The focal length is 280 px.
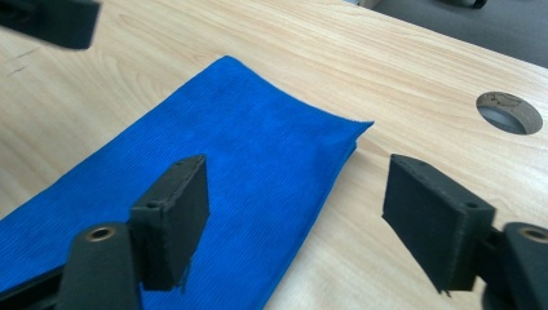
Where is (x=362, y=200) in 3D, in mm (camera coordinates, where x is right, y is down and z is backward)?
(59, 31, -187)

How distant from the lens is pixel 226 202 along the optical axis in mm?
181

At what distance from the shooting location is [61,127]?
22.2 centimetres

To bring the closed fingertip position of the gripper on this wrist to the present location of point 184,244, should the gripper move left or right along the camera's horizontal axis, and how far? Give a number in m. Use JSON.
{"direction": "left", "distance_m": 0.033}

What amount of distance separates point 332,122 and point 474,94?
139 millimetres

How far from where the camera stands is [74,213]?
17.7 cm

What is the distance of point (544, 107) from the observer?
23.9 centimetres

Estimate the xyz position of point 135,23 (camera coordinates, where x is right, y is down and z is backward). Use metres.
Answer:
(-0.153, -0.145, -0.309)

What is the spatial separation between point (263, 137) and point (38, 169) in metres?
0.163

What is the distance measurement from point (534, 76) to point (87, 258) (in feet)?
1.187

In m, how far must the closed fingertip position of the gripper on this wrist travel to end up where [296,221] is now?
0.072

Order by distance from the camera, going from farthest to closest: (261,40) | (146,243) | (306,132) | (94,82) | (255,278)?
(261,40) > (94,82) > (306,132) > (255,278) > (146,243)

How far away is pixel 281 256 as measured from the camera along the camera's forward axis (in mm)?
163

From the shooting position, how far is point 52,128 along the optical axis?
0.726 feet

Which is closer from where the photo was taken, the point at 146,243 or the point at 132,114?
the point at 146,243

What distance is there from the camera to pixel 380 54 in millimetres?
280

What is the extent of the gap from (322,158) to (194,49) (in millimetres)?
178

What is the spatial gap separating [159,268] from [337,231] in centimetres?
12.7

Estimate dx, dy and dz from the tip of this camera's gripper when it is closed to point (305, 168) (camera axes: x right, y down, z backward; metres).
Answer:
(0.014, 0.003, -0.084)

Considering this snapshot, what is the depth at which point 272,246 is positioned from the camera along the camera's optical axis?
166 mm

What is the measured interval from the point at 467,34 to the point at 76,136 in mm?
1634

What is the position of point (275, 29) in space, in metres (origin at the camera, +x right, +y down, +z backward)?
(0.003, -0.137, -0.304)

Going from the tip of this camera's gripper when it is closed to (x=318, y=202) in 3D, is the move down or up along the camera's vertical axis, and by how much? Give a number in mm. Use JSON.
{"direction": "down", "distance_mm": 24}

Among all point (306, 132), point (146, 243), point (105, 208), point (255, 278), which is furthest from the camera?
point (306, 132)

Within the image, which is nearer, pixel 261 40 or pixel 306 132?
pixel 306 132

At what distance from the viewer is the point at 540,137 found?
0.220 meters
